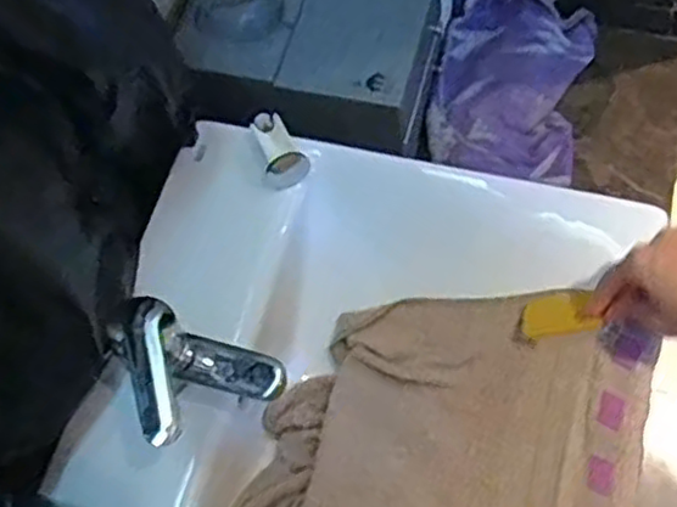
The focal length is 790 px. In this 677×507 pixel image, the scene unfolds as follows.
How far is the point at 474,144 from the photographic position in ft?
2.661

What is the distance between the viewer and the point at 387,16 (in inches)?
30.47

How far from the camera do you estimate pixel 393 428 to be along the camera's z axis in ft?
2.203

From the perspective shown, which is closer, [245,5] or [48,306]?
[48,306]

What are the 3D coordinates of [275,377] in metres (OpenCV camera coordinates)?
(-0.042, 0.091, 0.575)

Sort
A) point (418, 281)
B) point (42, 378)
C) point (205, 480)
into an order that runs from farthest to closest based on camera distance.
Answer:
point (418, 281)
point (205, 480)
point (42, 378)

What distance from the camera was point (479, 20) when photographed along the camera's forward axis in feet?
2.926

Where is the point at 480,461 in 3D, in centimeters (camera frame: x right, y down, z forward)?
(11.9, 17.2, 62.7)

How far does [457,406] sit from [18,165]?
0.380 meters

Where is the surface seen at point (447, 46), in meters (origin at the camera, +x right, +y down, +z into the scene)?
(0.127, -0.230, 0.887)

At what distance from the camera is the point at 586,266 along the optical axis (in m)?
0.685

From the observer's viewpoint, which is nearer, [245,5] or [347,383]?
[347,383]

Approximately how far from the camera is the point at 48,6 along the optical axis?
0.502 metres

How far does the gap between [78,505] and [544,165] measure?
1.771 ft

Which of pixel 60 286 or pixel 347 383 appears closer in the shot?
pixel 60 286

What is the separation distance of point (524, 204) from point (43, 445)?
42.6 cm

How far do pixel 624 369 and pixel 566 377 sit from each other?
4.7cm

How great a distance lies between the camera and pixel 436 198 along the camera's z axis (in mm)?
708

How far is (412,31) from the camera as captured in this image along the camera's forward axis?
2.545 feet

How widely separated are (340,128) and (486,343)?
247 mm

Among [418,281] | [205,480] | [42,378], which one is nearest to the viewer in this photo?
[42,378]

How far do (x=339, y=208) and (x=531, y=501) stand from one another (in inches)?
11.93

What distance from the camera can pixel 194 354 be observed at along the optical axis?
58.7cm
